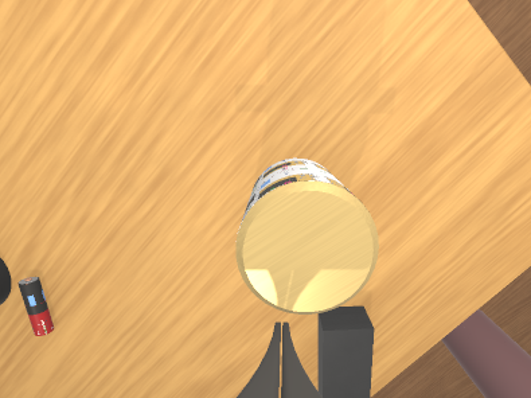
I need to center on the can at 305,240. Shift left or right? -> right
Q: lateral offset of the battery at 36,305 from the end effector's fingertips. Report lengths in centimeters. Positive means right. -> -20.6
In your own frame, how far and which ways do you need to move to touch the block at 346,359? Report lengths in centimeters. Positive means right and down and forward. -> (5.3, 8.6, 8.8)
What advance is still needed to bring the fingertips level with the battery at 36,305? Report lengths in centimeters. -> 10.0
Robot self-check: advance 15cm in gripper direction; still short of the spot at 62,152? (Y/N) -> N
